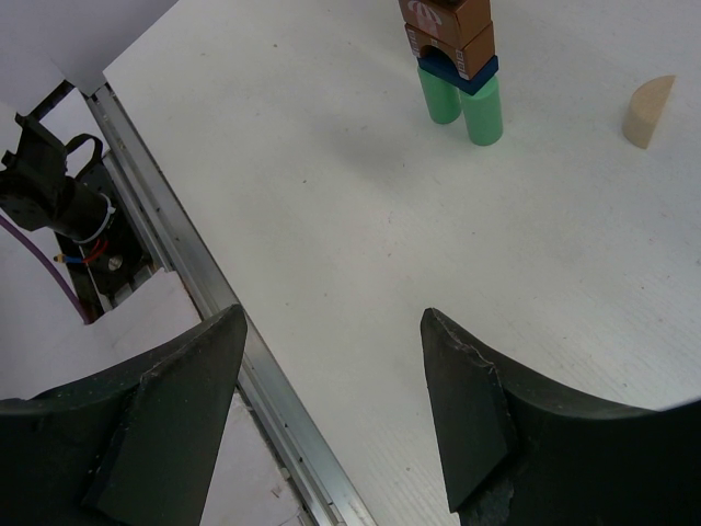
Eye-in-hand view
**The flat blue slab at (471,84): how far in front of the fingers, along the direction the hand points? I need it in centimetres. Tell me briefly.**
Roughly 22.6 cm ahead of the tips.

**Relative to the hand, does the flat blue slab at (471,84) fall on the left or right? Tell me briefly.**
right

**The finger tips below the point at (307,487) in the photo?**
No.

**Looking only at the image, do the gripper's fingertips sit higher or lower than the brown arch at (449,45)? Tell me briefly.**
In the image, the gripper's fingertips appear lower than the brown arch at (449,45).

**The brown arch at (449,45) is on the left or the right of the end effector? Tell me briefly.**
right

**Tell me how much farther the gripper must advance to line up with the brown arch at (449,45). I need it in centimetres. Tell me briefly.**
The brown arch at (449,45) is 22.5 cm ahead.

